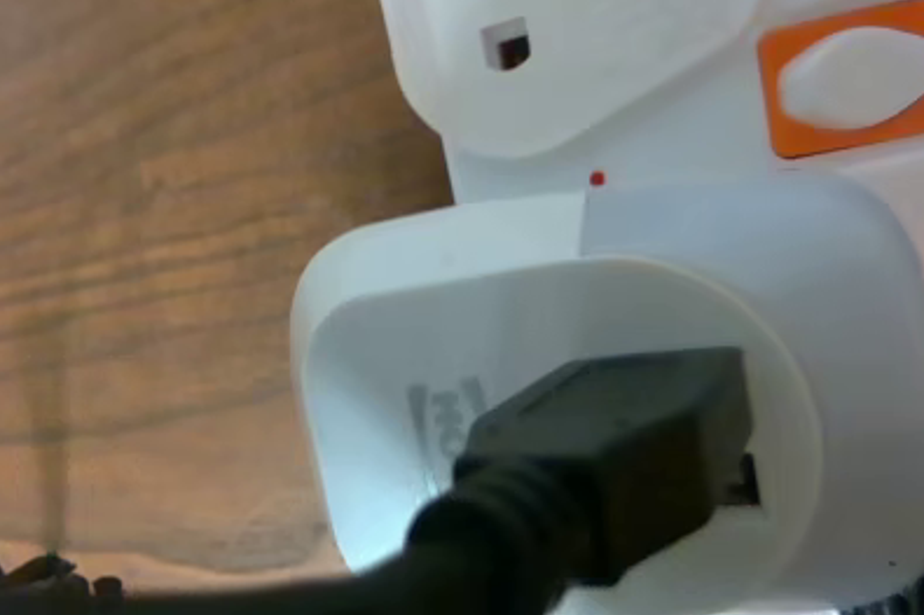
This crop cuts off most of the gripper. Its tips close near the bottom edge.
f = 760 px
In the plane at right angles to the fingers, the tool must move to align with the white adapter at pixel (457, 298) by 0.3 centimeters right and 4.2 centimeters up.
